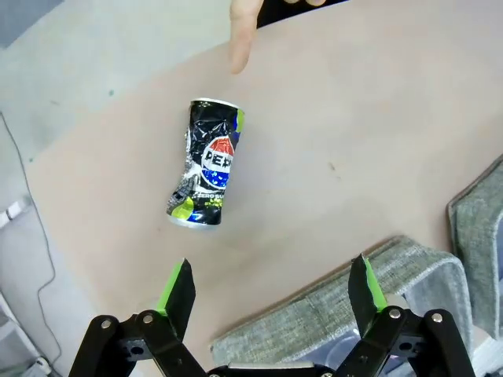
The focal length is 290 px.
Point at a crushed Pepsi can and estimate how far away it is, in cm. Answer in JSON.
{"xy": [205, 173], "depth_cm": 24.5}
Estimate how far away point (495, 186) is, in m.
0.273
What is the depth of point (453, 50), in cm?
29.5
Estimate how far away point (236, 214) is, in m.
0.290
